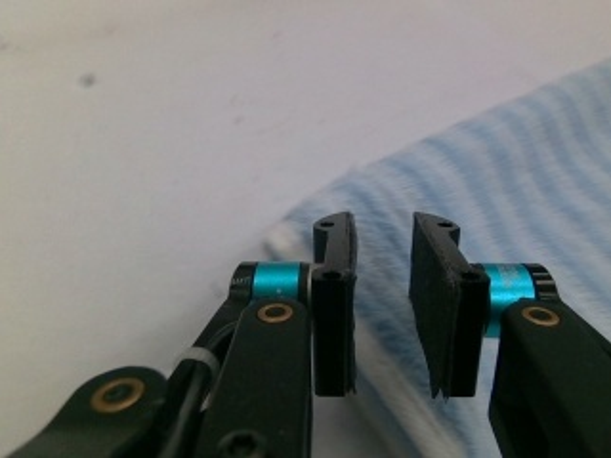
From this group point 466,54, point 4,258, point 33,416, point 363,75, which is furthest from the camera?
point 466,54

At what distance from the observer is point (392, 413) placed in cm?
8.8

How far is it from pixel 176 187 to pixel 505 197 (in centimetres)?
11.9

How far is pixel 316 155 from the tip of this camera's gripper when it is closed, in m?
0.06

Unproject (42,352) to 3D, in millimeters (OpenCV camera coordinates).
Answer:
(-65, 31, 108)

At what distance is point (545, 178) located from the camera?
0.16 metres

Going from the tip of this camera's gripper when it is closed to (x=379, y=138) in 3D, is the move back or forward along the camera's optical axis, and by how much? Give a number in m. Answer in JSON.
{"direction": "forward", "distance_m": 0.054}

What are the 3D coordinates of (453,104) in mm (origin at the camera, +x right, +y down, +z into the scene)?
(68, -58, 185)

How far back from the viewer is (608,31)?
0.819 feet

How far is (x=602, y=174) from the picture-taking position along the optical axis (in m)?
0.17

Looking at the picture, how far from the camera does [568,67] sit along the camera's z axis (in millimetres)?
217

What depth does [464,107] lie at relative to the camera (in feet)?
0.60

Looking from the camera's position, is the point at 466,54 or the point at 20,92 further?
the point at 466,54

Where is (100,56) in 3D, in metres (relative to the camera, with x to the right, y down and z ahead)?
(-0.081, -0.069, 0.172)

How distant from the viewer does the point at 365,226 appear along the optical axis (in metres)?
0.12

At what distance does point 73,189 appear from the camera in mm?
136

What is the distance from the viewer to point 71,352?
109 mm

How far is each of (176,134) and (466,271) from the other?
11.7 cm

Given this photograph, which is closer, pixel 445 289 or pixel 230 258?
pixel 445 289

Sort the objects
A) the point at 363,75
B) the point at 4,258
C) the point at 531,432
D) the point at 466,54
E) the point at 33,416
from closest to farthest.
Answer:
the point at 531,432, the point at 33,416, the point at 4,258, the point at 363,75, the point at 466,54

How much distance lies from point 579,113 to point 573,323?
0.15 metres

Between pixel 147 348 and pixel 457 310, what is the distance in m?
0.08

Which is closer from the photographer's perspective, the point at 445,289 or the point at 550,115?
the point at 445,289

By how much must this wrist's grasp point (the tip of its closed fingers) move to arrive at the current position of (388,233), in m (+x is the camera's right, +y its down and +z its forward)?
(0.005, -0.006, 0.011)

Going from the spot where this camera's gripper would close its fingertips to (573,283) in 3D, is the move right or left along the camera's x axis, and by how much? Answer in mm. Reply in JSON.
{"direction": "right", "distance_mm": 74}

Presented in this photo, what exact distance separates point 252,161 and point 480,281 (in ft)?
0.33

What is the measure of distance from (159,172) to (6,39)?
3.57 inches
